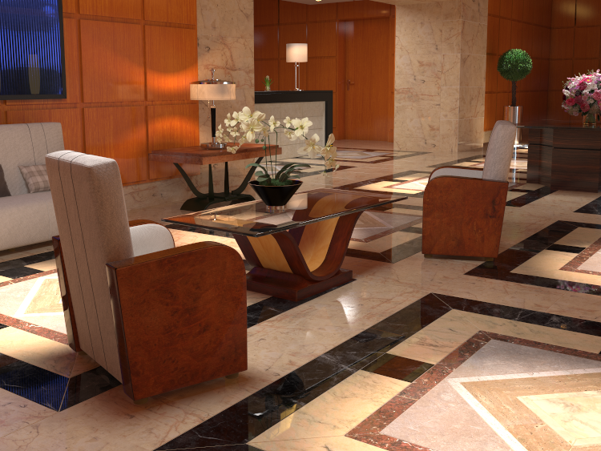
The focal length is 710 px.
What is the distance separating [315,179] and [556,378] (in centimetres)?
648

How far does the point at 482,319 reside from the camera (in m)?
3.83

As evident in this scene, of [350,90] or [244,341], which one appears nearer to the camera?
[244,341]

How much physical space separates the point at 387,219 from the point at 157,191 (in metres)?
2.46

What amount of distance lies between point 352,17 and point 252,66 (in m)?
7.57

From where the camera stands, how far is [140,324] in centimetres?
268

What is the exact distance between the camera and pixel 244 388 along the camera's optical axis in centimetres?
294

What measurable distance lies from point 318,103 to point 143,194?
6.06m

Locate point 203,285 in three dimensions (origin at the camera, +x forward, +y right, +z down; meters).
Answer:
(2.82, -0.39, 0.24)

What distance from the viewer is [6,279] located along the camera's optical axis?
14.9 feet

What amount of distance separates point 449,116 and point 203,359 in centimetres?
1102

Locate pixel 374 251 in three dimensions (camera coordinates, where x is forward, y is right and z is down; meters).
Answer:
(5.36, 0.55, 0.19)

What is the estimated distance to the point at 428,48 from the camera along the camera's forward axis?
43.1 ft

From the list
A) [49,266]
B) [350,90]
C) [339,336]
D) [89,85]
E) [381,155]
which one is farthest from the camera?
[350,90]

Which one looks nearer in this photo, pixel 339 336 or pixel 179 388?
pixel 179 388

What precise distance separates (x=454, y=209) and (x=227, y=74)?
4.00 metres

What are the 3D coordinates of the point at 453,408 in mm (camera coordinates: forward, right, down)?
(2785, 585, 699)

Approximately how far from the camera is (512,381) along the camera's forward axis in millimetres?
3039

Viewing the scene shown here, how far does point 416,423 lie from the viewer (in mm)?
2665

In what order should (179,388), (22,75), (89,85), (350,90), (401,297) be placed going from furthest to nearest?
(350,90)
(89,85)
(22,75)
(401,297)
(179,388)

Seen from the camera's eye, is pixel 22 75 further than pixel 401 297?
Yes

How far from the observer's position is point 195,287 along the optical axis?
9.18 ft

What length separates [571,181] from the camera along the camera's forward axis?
27.4 feet
